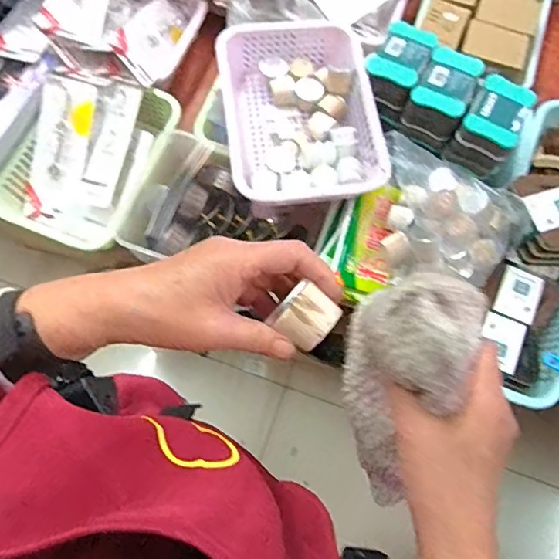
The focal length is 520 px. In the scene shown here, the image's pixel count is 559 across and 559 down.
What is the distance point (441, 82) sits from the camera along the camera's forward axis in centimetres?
80.3

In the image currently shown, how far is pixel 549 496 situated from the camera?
1.57 meters

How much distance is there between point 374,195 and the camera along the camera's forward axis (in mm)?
794

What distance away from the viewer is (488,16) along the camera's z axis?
3.111 ft

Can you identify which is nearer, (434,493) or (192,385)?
(434,493)

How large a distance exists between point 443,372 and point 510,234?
1.840 feet

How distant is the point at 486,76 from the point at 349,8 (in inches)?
12.09

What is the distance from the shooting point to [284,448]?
129.7cm

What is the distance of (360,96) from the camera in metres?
0.82

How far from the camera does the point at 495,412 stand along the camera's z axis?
0.984ft

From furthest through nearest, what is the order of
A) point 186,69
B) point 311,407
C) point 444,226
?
point 311,407 > point 186,69 > point 444,226

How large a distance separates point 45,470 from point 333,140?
0.68m

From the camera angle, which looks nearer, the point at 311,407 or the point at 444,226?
the point at 444,226

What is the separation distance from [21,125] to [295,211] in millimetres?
463

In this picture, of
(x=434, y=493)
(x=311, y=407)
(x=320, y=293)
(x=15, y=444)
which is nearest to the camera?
(x=15, y=444)

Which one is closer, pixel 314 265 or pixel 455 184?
pixel 314 265

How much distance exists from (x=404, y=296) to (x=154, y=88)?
725 mm

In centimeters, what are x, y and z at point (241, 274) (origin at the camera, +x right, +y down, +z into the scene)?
(-2.3, -0.3, 31.1)

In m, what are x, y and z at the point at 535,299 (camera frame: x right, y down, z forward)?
(0.394, 0.030, 0.803)

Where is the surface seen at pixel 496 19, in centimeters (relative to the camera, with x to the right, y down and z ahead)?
(39.2, -47.0, 94.5)

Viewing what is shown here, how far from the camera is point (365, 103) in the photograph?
0.82 m

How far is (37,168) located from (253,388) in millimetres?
761

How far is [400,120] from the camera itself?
0.83m
